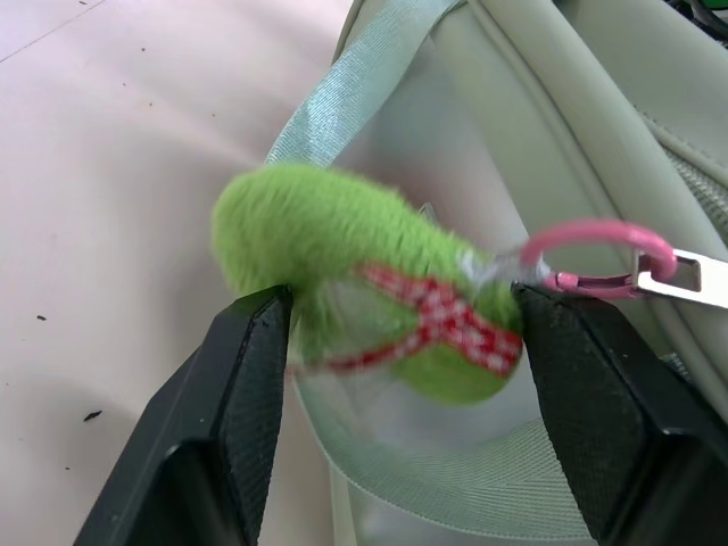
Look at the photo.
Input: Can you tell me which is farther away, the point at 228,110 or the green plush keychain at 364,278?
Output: the point at 228,110
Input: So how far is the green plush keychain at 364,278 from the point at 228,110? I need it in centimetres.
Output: 22.0 centimetres
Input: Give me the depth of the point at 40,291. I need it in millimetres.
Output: 168 millimetres
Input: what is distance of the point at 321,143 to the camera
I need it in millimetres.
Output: 140 millimetres
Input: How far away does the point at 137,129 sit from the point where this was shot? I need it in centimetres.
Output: 23.4 centimetres
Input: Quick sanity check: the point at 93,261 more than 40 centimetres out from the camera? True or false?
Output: false
